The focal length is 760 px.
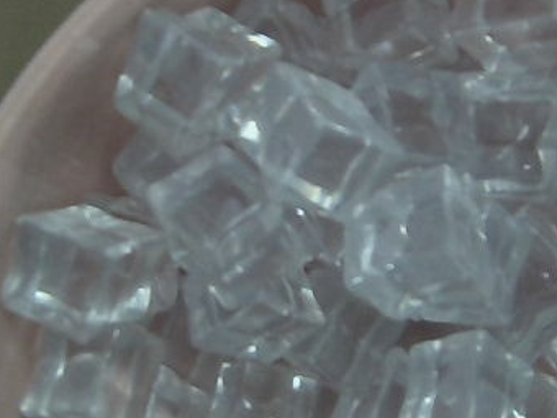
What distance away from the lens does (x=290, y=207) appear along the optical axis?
0.518ft

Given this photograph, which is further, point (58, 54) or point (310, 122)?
point (310, 122)

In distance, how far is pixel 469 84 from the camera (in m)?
0.169

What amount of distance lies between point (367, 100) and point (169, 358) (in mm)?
70

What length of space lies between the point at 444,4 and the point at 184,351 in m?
0.096

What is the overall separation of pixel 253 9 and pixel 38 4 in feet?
0.308

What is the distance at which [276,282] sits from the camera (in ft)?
0.524

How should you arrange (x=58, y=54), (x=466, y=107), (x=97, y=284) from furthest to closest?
(x=466, y=107), (x=97, y=284), (x=58, y=54)

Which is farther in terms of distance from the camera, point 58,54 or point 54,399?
point 54,399

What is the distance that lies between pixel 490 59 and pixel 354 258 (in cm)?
5.3

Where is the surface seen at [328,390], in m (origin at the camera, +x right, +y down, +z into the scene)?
(0.011, 0.041, 0.172)

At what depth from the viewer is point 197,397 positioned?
6.53 inches

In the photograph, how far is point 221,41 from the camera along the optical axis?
0.149m

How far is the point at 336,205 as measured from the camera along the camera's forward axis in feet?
0.516

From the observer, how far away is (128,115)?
14.8cm

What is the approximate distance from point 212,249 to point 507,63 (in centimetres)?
7.7

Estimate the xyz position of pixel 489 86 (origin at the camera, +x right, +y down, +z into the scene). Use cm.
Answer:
(4.6, -2.7, 16.9)

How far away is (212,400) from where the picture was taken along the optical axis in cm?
16.7

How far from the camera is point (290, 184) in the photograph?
155mm

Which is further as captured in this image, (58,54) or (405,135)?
(405,135)

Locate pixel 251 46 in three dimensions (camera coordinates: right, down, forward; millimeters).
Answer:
(-6, -33, 153)

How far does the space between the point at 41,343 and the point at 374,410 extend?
0.075 meters

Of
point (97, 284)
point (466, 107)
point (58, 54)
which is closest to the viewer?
point (58, 54)
